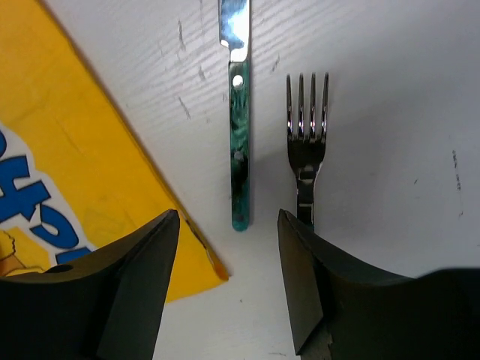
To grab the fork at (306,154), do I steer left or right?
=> right
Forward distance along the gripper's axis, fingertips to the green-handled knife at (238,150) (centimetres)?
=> ~5.7 centimetres
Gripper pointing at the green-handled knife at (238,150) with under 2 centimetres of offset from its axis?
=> yes
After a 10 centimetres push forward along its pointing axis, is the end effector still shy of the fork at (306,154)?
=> no
